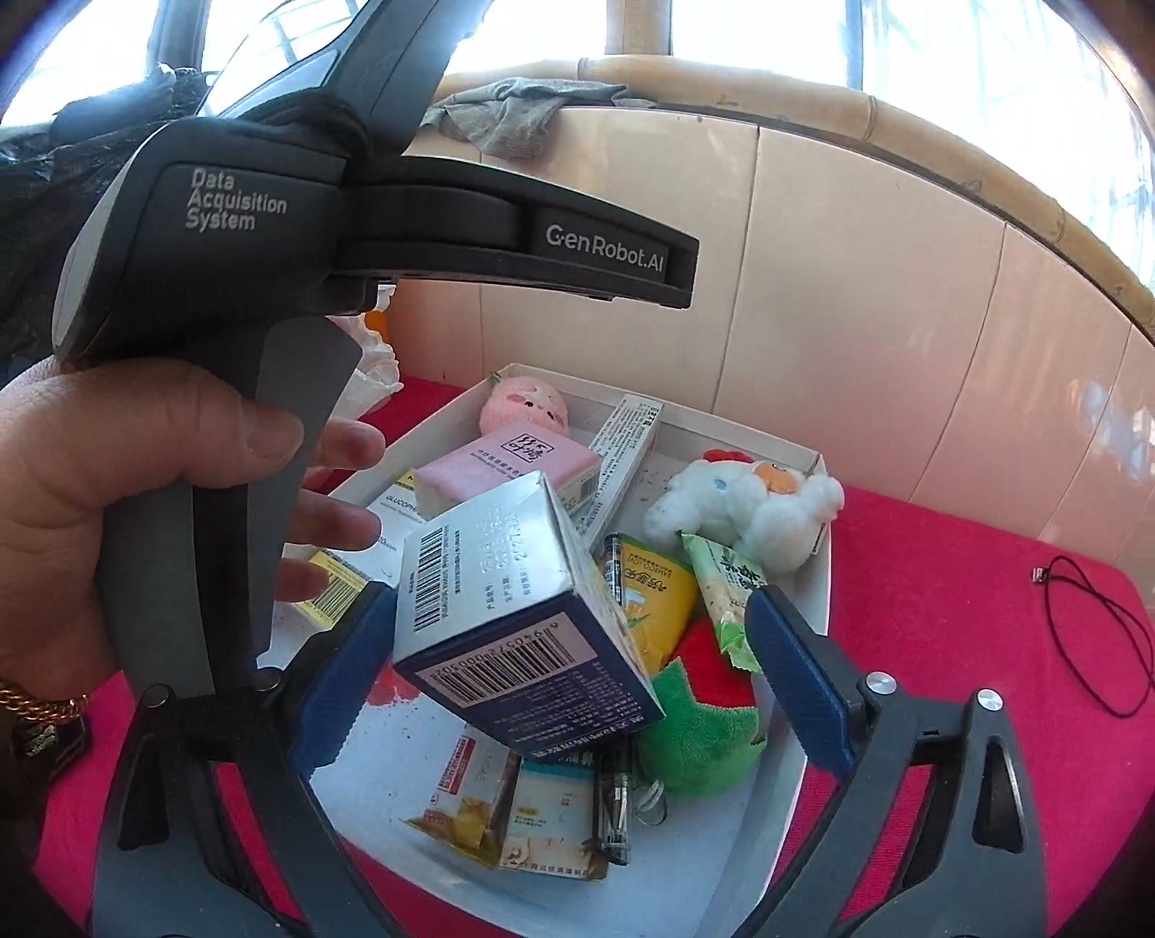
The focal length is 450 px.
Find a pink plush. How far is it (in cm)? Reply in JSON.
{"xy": [519, 398], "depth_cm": 29.5}
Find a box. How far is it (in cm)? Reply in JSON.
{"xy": [511, 630], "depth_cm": 8.9}
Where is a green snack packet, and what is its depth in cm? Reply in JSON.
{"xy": [728, 578], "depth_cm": 18.7}
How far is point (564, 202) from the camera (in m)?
0.07
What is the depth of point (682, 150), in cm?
22.9
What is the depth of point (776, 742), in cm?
15.1
